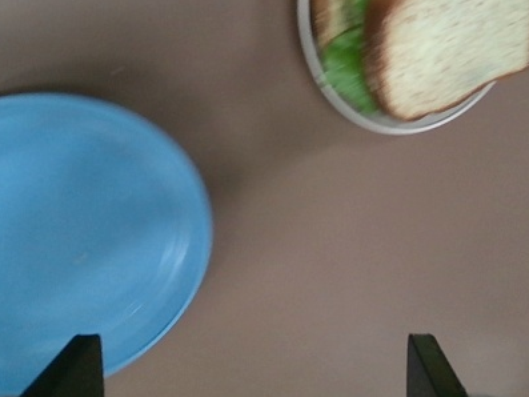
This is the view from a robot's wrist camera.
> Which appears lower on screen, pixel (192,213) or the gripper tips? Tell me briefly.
In the photo, the gripper tips appear lower than pixel (192,213).
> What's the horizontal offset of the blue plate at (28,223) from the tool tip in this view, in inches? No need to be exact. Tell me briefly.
Roughly 6 inches left for the blue plate at (28,223).
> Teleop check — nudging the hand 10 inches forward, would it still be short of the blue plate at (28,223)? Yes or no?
No
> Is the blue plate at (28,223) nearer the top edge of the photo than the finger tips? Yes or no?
Yes.
